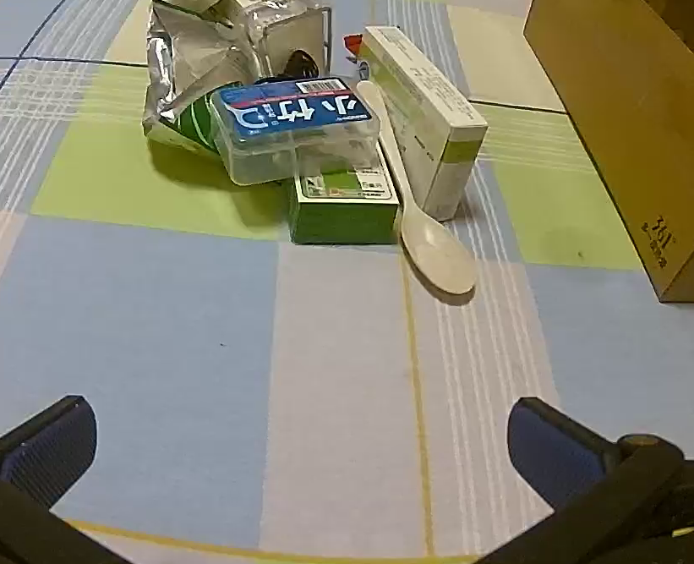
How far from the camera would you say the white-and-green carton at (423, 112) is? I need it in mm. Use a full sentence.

From the viewpoint of this photo, the white-and-green carton at (423, 112) is 340 mm away.

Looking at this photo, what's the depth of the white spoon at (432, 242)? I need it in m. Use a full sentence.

The camera is separated from the white spoon at (432, 242) by 0.344 m.

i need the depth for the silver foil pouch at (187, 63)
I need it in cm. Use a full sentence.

From where the picture was taken, the silver foil pouch at (187, 63) is about 38.9 cm away.

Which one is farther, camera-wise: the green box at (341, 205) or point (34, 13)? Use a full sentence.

Depth comparison of the green box at (341, 205) and point (34, 13): the farther is point (34, 13).

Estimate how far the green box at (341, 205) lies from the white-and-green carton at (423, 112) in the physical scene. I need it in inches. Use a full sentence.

The straight-line distance between the white-and-green carton at (423, 112) and the green box at (341, 205) is 2.8 in.

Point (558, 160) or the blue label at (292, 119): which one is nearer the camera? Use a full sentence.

The nearer to the camera, of point (558, 160) and the blue label at (292, 119), is the blue label at (292, 119).

